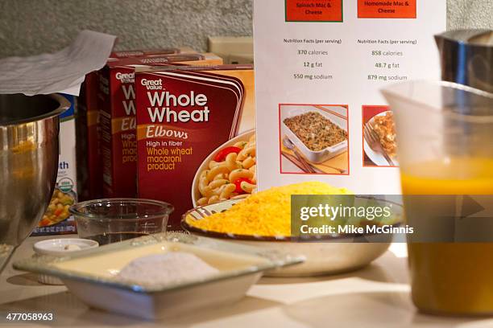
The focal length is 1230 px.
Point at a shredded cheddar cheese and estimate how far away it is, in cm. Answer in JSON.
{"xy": [262, 211], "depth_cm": 116.7}
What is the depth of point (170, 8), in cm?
156.3
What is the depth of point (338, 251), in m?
1.119
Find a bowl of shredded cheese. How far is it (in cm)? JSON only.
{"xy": [277, 230], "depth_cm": 113.7}
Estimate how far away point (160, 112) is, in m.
1.311
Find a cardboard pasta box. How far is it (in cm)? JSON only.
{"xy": [195, 134], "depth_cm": 132.3}
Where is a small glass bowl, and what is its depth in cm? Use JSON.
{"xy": [120, 219], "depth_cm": 123.6}
